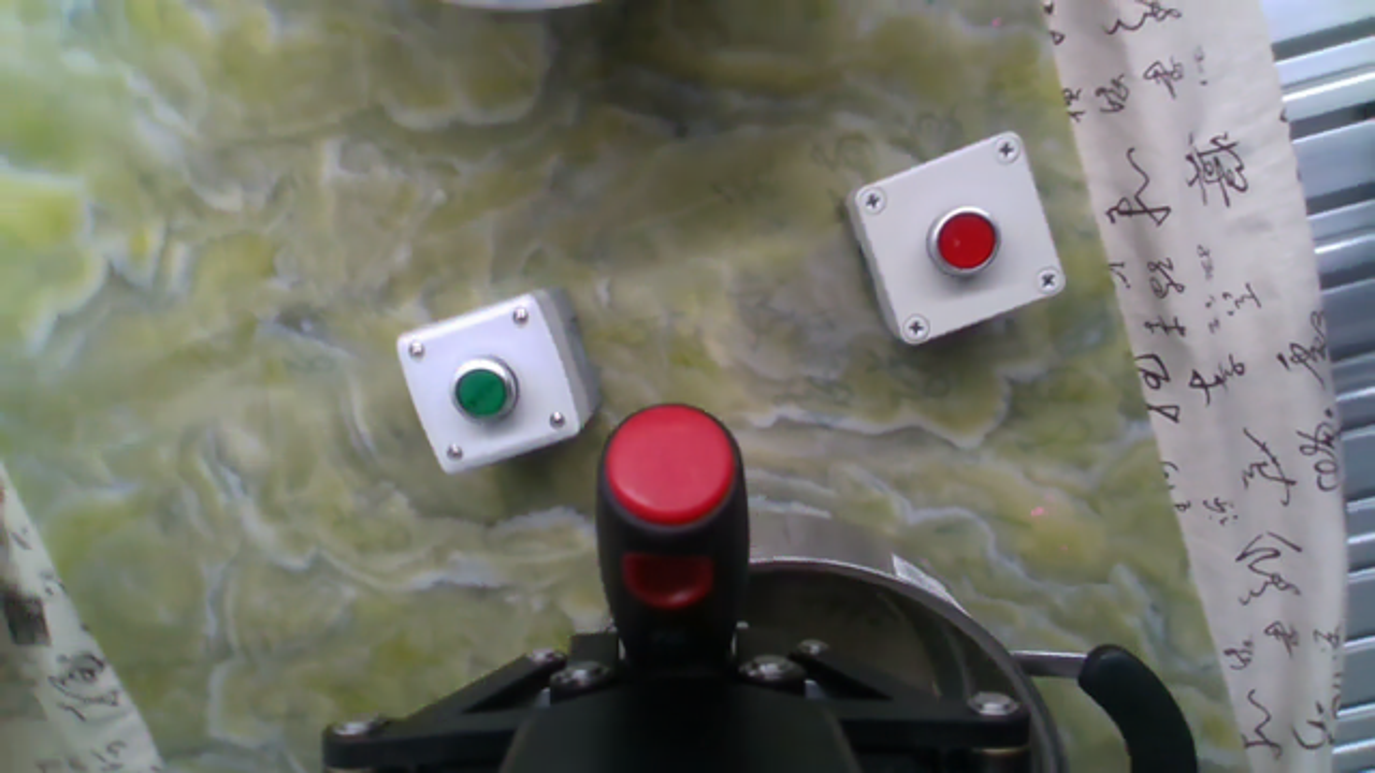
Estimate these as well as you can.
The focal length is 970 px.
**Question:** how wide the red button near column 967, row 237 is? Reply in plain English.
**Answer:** I'd say 2.6 cm.

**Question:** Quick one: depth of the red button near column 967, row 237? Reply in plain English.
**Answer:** It's 41.4 cm away.

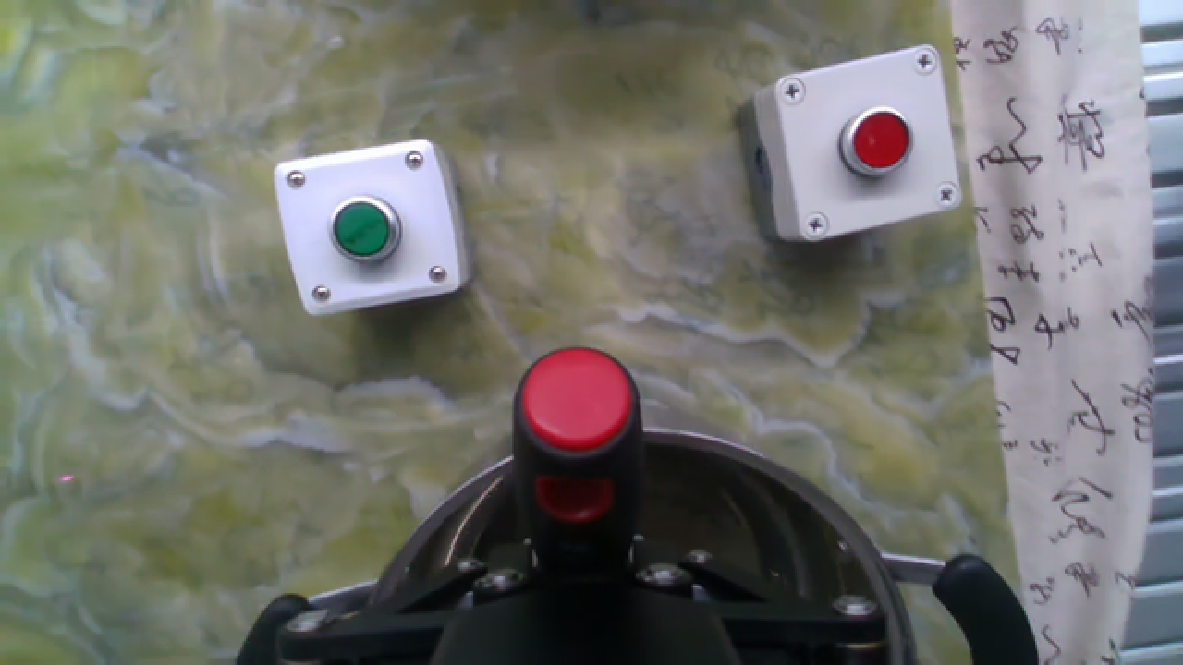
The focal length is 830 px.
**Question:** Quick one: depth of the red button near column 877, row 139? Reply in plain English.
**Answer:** It's 35.7 cm away.

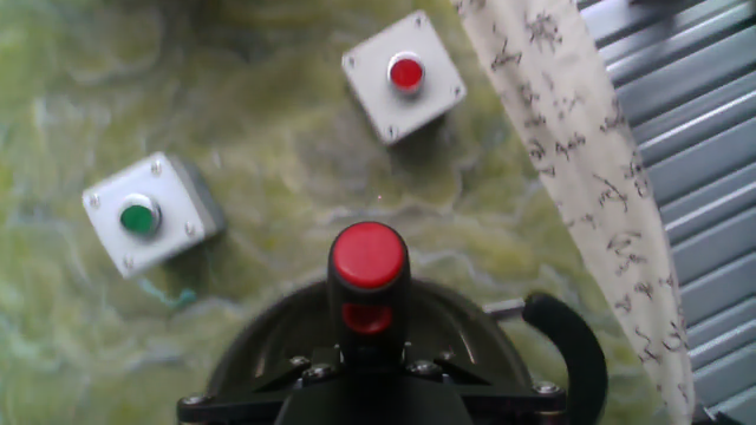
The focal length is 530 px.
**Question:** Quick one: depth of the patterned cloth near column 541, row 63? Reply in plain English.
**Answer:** It's 48.8 cm away.

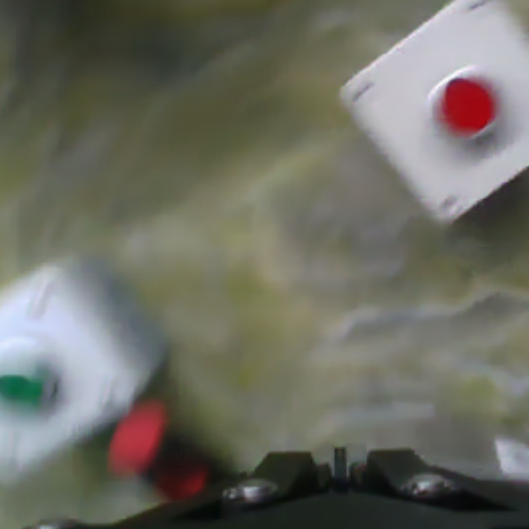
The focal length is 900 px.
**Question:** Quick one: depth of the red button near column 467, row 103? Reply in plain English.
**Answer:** It's 36.2 cm away.

